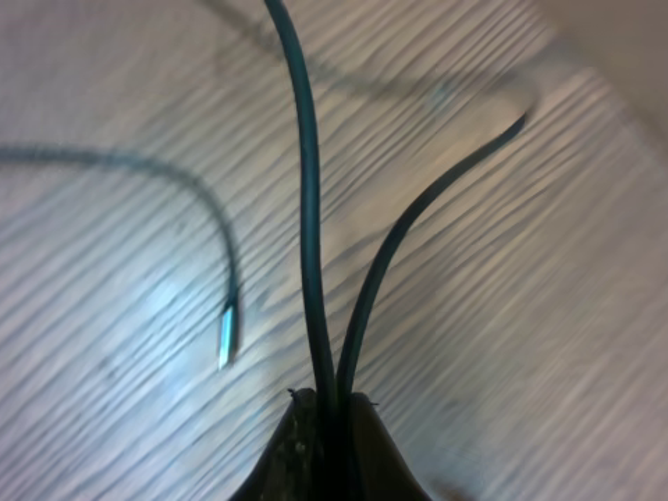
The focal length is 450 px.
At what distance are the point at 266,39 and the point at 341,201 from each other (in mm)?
106

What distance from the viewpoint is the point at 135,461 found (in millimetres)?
226

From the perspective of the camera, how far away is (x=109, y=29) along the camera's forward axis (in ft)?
0.834

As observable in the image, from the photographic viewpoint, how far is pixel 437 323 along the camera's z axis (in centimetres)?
25.5

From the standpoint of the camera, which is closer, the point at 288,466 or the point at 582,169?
the point at 288,466

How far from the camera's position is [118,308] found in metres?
0.235

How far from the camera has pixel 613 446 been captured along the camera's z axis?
25.9 centimetres

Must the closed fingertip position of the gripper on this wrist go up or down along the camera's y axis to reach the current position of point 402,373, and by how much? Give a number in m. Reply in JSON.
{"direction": "down", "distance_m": 0.034}

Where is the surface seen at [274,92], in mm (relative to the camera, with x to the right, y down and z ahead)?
(-34, -91, 261)

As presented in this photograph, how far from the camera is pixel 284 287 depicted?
24.7 cm

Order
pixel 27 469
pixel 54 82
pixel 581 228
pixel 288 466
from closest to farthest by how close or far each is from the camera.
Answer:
pixel 288 466 < pixel 27 469 < pixel 54 82 < pixel 581 228

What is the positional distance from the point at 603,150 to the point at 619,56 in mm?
56

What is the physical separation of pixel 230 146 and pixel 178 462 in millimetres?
168

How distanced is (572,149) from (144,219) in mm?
260

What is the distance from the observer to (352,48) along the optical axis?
0.890 ft

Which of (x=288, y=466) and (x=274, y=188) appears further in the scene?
(x=274, y=188)

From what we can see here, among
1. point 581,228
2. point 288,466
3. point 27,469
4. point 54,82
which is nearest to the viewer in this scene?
point 288,466

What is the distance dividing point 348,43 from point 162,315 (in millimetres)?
190

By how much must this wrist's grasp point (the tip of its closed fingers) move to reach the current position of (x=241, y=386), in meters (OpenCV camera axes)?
(-0.050, 0.037, 0.142)

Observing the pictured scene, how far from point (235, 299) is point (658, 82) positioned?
0.276 meters

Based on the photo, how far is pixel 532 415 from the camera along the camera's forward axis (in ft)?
0.836

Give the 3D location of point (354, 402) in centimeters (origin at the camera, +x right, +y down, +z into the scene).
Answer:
(0.4, 2.9, 8.5)

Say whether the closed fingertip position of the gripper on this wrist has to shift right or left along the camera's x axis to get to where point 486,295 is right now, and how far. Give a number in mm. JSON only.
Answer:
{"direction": "right", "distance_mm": 87}

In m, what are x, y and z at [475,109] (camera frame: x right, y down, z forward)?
(0.087, -0.087, 0.276)

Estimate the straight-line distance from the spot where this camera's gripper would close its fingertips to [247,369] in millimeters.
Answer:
154

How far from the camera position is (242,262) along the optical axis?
0.246 m

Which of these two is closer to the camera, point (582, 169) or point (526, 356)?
point (526, 356)
